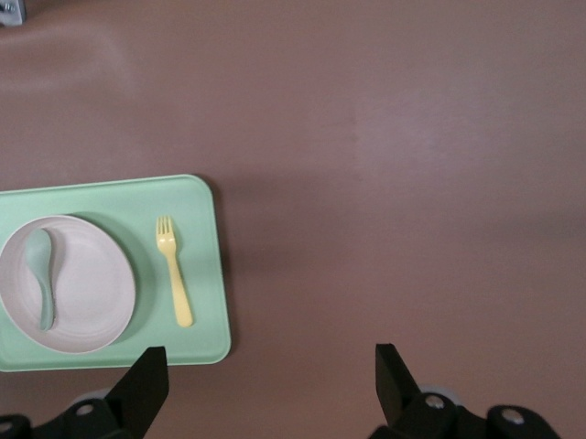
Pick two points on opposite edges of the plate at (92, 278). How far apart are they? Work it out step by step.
Physical span ~ 19.4 cm
Edge pixels: (67, 216), (67, 352)
Apparent span = 352 - 216 = 136 px
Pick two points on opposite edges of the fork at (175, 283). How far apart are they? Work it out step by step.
Physical span ~ 15.5 cm
Edge pixels: (161, 217), (184, 326)
Apparent span = sqrt((184 - 161)**2 + (326 - 217)**2) = 111 px
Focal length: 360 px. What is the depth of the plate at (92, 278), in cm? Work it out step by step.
Depth = focal length * physical span / apparent span = 360 * 19.4 / 136 = 51.4 cm
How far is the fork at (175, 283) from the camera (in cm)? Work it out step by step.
Depth = focal length * physical span / apparent span = 360 * 15.5 / 111 = 50.3 cm
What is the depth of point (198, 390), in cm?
51.6
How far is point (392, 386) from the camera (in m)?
0.122
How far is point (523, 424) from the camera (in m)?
0.091
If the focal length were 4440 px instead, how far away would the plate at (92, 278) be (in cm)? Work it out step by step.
Depth = focal length * physical span / apparent span = 4440 * 19.4 / 136 = 633.4 cm
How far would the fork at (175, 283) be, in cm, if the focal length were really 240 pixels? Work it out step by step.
Depth = focal length * physical span / apparent span = 240 * 15.5 / 111 = 33.5 cm
